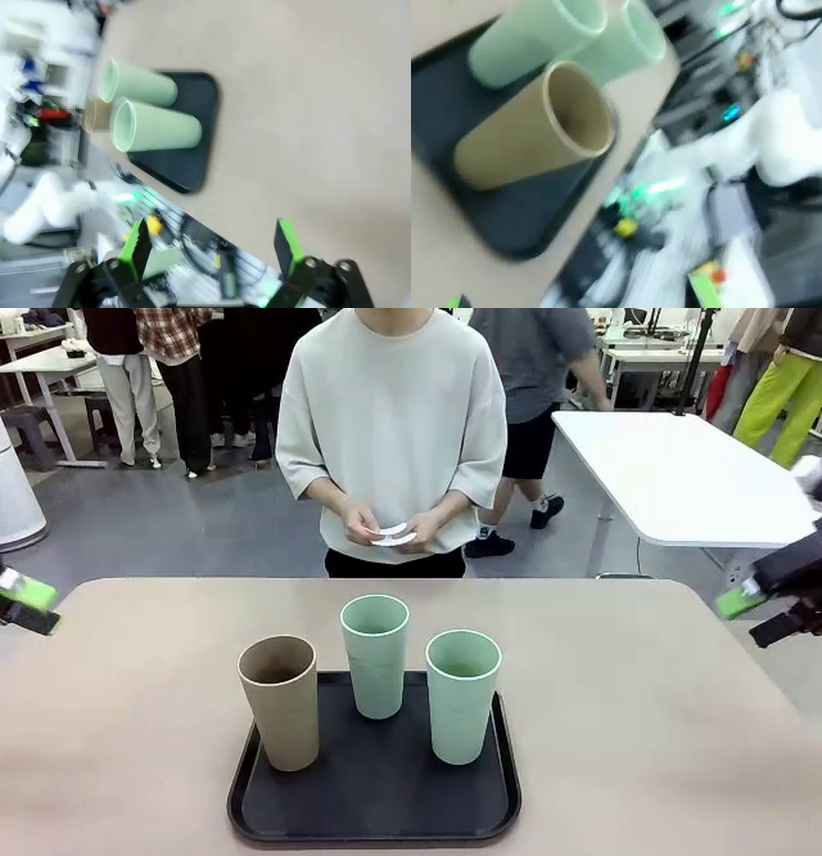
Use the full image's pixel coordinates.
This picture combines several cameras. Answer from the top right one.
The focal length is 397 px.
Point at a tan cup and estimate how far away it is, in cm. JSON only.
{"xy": [532, 129], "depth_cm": 32.4}
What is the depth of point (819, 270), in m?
3.053
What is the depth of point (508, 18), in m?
0.415
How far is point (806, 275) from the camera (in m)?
3.136
